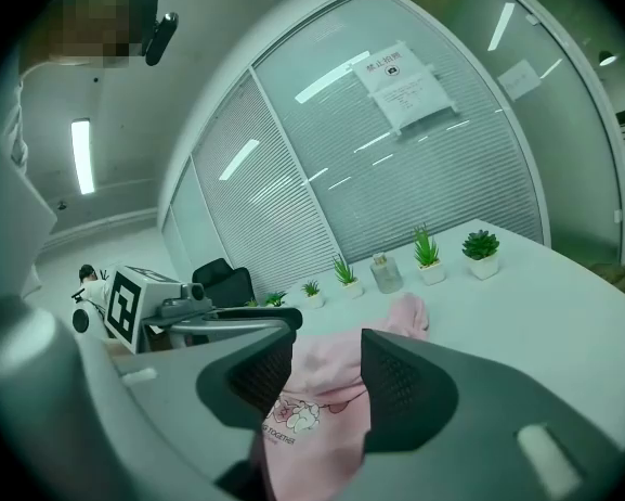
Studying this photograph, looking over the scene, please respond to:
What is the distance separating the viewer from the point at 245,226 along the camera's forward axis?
125.8 cm

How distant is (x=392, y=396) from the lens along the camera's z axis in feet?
0.187

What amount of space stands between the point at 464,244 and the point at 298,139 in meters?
0.958

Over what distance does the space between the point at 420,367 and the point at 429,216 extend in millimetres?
805

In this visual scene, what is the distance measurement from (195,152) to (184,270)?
6.192 feet

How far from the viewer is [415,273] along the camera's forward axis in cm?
39.2

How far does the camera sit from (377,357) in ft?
0.239

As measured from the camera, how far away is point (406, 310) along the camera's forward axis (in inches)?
8.73

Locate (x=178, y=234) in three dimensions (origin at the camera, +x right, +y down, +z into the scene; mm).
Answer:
(-2039, -238, 2131)

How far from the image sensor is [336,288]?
59.0 centimetres

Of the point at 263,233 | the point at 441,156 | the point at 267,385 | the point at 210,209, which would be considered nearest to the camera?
the point at 267,385

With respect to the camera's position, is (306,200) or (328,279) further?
(306,200)

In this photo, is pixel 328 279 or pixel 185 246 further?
pixel 185 246

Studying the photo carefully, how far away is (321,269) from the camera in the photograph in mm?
1018

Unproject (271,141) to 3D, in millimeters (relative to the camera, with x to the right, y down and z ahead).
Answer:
(-273, -694, 932)

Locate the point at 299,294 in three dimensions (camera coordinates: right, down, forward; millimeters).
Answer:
(-62, 203, 745)

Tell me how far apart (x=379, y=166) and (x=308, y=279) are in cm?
73.4

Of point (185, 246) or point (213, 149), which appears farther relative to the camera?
point (185, 246)

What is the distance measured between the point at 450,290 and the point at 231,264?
5.401 feet

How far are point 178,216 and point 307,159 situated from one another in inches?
85.52

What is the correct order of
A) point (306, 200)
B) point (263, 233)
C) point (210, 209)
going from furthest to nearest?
point (210, 209), point (263, 233), point (306, 200)

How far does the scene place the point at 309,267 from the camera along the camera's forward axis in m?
1.061

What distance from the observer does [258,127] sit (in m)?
0.949
